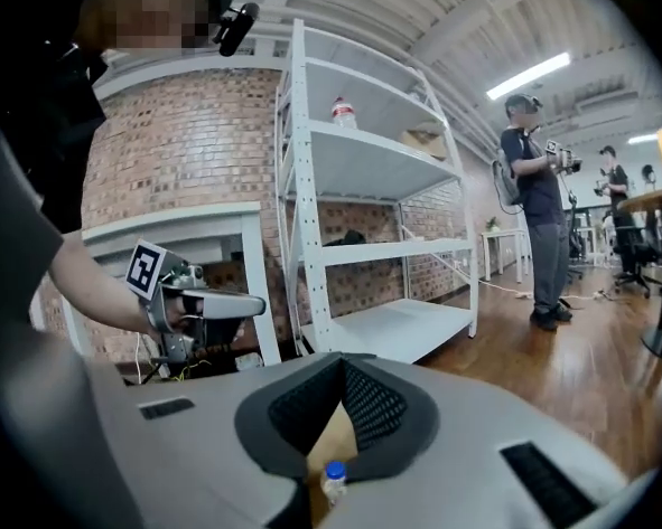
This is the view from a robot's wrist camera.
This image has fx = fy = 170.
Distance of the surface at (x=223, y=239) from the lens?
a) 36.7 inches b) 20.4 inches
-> b) 20.4 inches
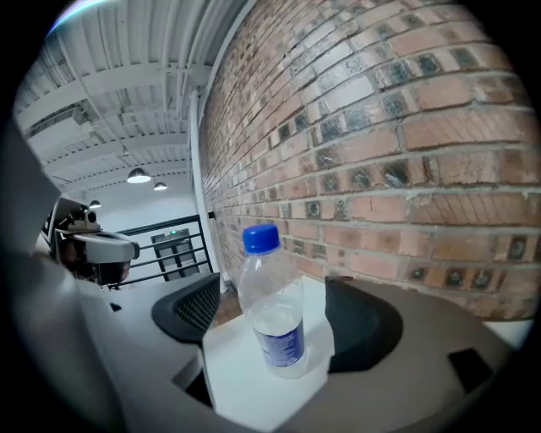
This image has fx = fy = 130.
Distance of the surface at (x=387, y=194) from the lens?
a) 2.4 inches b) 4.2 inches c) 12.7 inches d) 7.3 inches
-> d) 7.3 inches
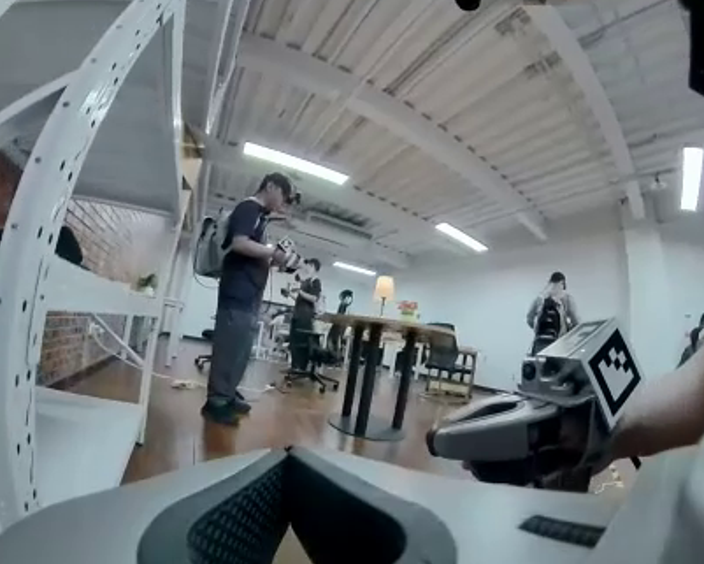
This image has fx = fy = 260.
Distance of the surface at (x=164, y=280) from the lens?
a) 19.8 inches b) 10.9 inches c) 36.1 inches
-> c) 36.1 inches
